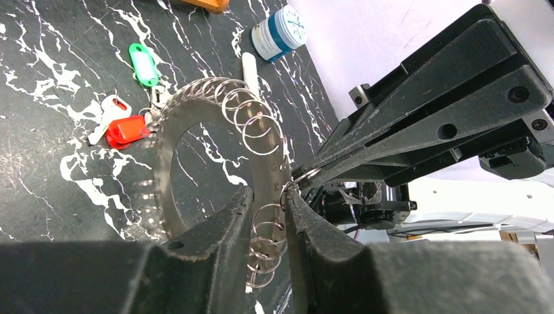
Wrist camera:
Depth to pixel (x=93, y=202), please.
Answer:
23.1 centimeters
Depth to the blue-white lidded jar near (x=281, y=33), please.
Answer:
43.3 centimeters
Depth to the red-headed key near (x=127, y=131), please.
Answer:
25.7 centimeters
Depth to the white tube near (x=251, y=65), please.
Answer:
42.9 centimeters
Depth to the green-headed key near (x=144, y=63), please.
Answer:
29.2 centimeters
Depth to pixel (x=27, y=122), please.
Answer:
20.8 centimeters
